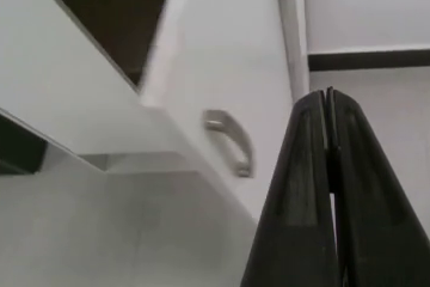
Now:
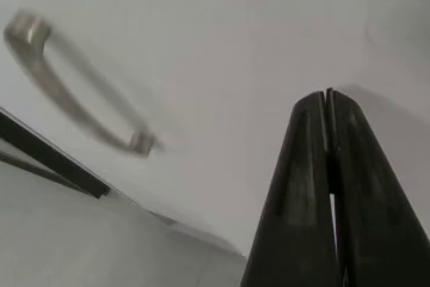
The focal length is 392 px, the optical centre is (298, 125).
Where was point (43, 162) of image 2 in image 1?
out of view
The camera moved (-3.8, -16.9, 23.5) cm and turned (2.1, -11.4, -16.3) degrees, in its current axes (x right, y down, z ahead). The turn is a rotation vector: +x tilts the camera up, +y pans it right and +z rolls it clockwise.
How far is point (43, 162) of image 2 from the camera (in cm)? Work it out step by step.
Same point in image 1: out of view, so can't triangulate
Depth by eye ≈ 74.4 cm
